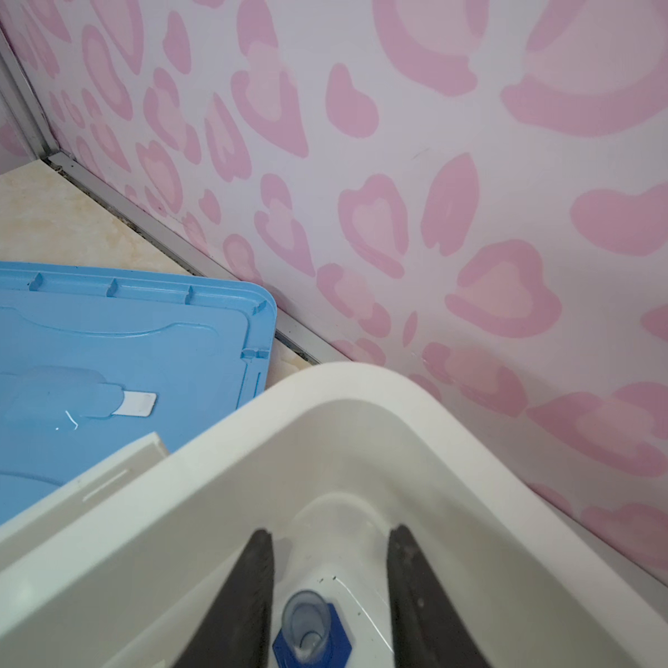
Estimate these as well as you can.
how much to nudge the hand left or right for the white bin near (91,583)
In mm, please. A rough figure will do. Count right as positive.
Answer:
-55
